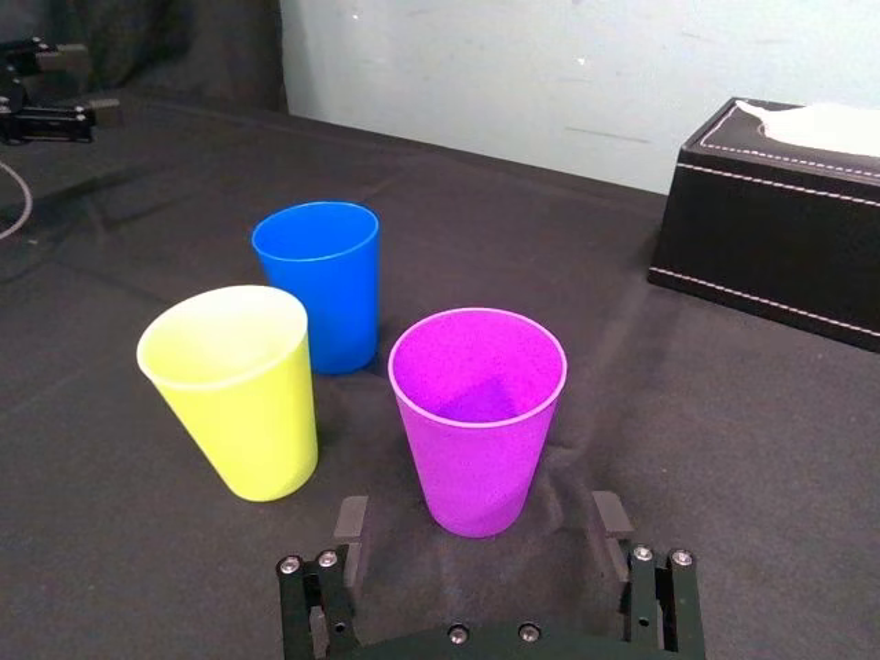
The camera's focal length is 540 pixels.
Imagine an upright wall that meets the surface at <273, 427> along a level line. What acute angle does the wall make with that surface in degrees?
8°

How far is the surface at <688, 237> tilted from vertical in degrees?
1°

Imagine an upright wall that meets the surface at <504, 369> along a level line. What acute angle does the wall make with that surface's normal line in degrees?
86°

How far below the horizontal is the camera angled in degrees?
38°

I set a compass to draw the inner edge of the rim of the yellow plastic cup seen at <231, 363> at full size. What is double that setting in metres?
0.06 m

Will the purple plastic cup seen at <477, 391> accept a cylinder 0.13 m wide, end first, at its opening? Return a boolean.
False

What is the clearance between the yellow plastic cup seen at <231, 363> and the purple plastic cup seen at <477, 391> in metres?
0.03 m

